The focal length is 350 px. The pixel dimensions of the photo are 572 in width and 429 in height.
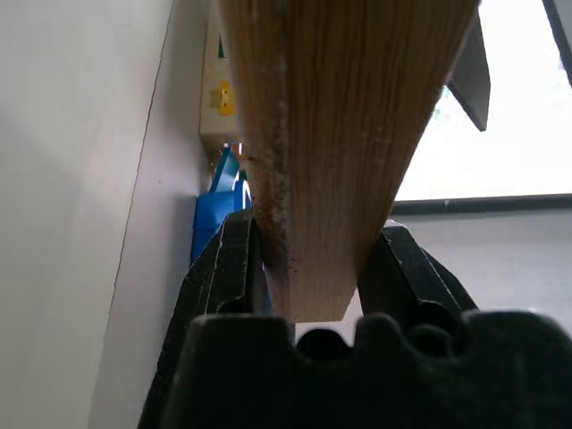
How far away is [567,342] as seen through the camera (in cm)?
4.9

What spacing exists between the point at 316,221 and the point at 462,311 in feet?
0.099

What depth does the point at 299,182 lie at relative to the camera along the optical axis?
0.062 m

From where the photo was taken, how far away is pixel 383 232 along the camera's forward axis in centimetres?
8.2

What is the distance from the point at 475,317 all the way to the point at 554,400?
0.016 meters

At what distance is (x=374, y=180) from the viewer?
62mm

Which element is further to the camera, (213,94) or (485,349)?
(213,94)

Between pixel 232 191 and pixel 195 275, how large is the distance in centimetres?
28.5

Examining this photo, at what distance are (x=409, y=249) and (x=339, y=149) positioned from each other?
0.103 feet

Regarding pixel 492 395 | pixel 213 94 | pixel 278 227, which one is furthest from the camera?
pixel 213 94

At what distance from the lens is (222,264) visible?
0.071 meters

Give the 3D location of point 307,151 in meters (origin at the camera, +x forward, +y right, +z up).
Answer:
(0.060, 0.005, 0.011)

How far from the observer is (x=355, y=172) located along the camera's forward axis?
0.061m

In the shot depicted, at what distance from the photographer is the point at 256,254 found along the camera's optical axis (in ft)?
0.256

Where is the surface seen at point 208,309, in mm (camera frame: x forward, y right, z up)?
(62, -13, -17)

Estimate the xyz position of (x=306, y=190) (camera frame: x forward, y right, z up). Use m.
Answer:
(0.063, 0.004, 0.004)

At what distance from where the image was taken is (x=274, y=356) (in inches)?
2.06

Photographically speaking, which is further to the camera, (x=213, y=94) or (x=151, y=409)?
(x=213, y=94)

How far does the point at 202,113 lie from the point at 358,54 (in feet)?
1.215

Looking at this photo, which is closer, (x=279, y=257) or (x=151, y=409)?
(x=151, y=409)

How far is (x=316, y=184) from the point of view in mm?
62

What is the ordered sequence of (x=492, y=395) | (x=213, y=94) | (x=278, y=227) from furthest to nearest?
(x=213, y=94) > (x=278, y=227) > (x=492, y=395)
